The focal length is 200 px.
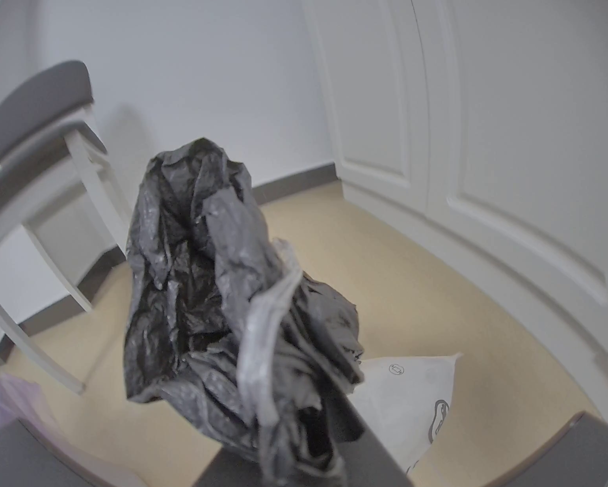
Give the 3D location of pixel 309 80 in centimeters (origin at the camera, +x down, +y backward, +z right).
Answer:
(-65.8, -70.2, 2.7)

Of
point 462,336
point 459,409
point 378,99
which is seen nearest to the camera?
point 459,409

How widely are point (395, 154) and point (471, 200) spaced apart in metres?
0.191

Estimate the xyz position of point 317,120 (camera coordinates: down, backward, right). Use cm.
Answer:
(-51.4, -79.0, 5.6)

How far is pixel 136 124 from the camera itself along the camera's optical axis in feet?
1.829

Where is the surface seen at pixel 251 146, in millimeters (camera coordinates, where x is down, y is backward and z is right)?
(-384, -757, -204)

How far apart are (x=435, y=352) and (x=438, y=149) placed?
0.326 metres

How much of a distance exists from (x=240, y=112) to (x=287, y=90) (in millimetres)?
205

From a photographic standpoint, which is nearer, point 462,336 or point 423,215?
point 462,336

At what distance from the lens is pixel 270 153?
792 mm

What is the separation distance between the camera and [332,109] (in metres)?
0.551

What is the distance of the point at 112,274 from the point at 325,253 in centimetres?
91.2

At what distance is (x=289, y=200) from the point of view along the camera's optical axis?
0.851 metres

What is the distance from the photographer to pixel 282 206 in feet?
2.699

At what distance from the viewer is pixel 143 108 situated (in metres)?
0.541

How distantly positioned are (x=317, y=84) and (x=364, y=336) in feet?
2.946

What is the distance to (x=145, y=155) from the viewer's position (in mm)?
620

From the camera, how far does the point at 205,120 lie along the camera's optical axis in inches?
25.61

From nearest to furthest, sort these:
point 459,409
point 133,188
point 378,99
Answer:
point 459,409, point 378,99, point 133,188

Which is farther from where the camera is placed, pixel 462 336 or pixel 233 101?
pixel 233 101

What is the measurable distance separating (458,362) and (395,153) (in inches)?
15.88

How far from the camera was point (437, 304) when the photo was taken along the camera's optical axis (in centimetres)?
31.2

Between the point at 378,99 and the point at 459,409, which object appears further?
the point at 378,99
